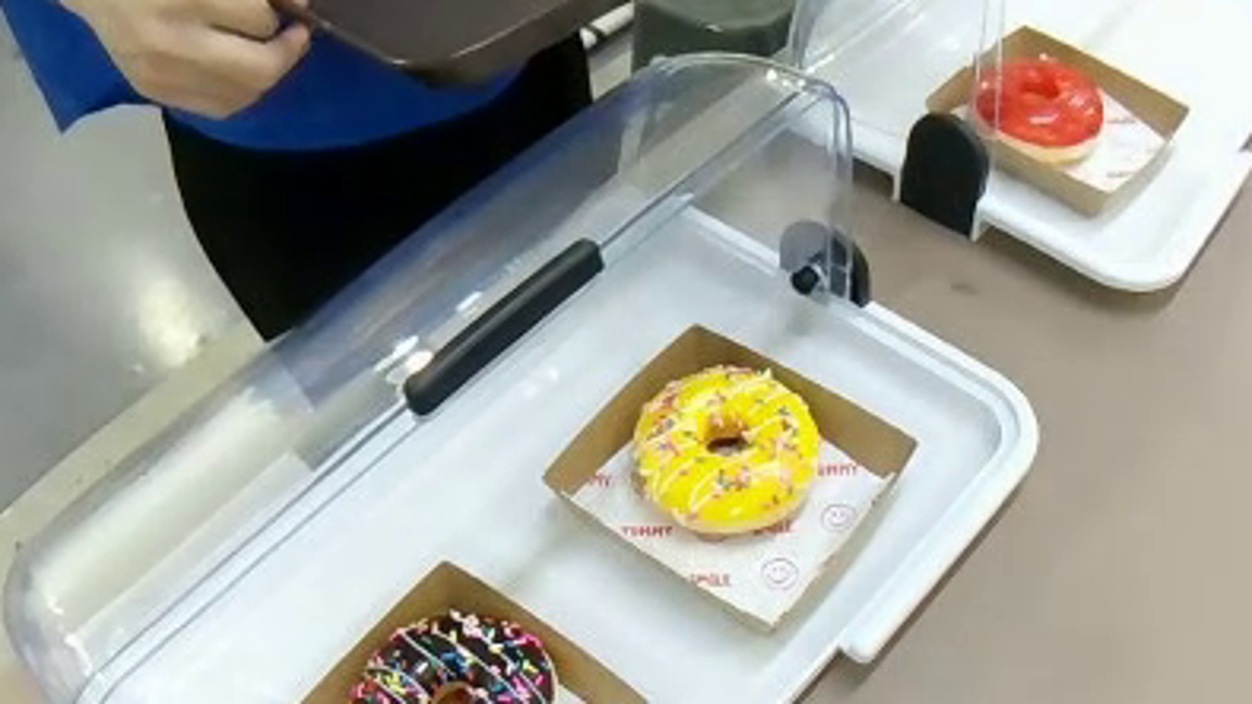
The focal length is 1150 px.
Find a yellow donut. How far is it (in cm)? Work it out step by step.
Location: (727, 445)
Endpoints: (635, 451), (819, 451)
Span in pixels = 819 - 635 = 184 px
Real span ~ 9.2 cm
Depth = focal length * real span / span in pixels = 1150 * 9.2 / 184 = 57.5 cm
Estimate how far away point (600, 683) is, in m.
0.52
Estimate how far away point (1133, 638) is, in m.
0.52
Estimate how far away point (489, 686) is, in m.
0.50
